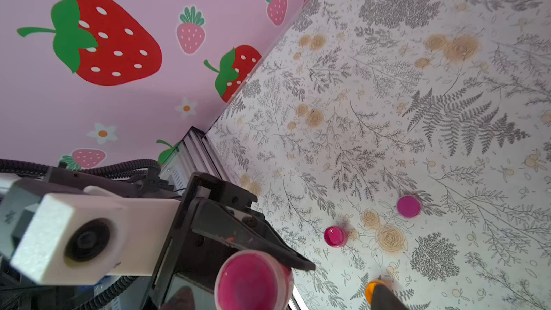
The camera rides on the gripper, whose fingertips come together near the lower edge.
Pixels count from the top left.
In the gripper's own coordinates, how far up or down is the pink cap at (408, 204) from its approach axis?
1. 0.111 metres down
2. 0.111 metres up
1
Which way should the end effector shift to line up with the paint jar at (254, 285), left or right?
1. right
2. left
2
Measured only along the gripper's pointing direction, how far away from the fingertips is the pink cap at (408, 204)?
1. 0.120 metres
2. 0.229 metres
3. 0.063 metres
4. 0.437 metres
2
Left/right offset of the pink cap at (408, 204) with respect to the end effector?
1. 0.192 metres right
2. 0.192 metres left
1
